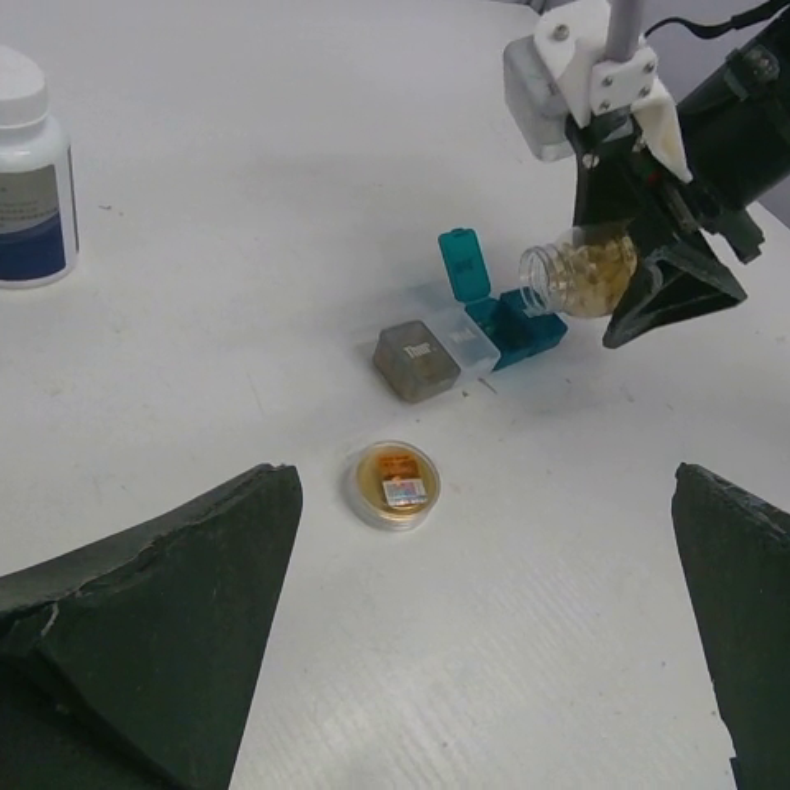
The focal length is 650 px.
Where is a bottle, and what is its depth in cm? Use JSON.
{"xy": [13, 190], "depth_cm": 24.7}
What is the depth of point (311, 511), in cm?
26.9
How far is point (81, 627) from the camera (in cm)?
7.2
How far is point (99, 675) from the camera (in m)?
0.076
